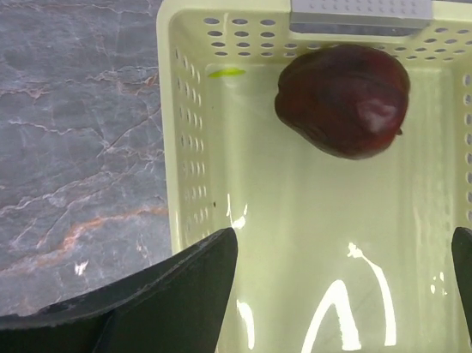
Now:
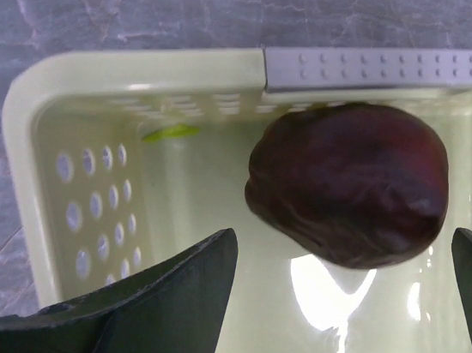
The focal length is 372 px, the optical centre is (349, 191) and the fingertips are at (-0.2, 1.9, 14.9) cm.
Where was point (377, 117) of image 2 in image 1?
[361, 49]
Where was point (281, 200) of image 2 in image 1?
[298, 102]
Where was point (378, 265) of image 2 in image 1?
[361, 147]
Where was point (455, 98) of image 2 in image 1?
[417, 45]
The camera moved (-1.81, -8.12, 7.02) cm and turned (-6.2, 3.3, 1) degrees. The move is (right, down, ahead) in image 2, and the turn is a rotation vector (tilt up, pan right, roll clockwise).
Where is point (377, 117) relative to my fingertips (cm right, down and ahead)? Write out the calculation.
In image 1: (361, 49)
Lens distortion: small
Corrected for the turn = (361, 49) rotated by (6.2, -3.3, -1) degrees = (337, 1)
Shift in y = 1 - 117 = -116 px
Pixels from centre = 1 - 191 = -190 px
Depth = (focal length · move down - pixels from centre · move ahead) / shift = (372 · (-8.12) - (-190) · 7.02) / (-116) = (-3020.64 - (-1333.8)) / (-116) = -1686.84 / (-116) = 14.5 cm
Right of the camera = (x - centre x) · depth / focal length = (377 - 349) · 14.5 / 372 = 1.1 cm
Down from the camera = (y - centre y) · depth / focal length = (117 - 191) · 14.5 / 372 = -2.9 cm
Offset = (right, down, depth) - fingertips = (1.1, -2.9, 14.5) - (-0.2, 1.9, 14.9) = (1.3, -4.8, -0.4) cm
Between the fingers? no
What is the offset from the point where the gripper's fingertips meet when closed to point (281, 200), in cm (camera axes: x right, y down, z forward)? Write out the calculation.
In image 1: (298, 102)
Lens distortion: small
Corrected for the turn = (298, 102) rotated by (6.2, -3.3, -1) degrees = (272, 58)
Shift in y = 58 - 200 = -142 px
Pixels from centre = 58 - 191 = -133 px
Depth = (focal length · move down - pixels from centre · move ahead) / shift = (372 · (-8.12) - (-133) · 7.02) / (-142) = (-3020.64 - (-933.66)) / (-142) = -2086.98 / (-142) = 14.7 cm
Right of the camera = (x - centre x) · depth / focal length = (281 - 349) · 14.7 / 372 = -2.7 cm
Down from the camera = (y - centre y) · depth / focal length = (200 - 191) · 14.7 / 372 = 0.4 cm
Offset = (right, down, depth) - fingertips = (-2.7, 0.4, 14.7) - (-0.2, 1.9, 14.9) = (-2.5, -1.5, -0.2) cm
Between the fingers? maybe
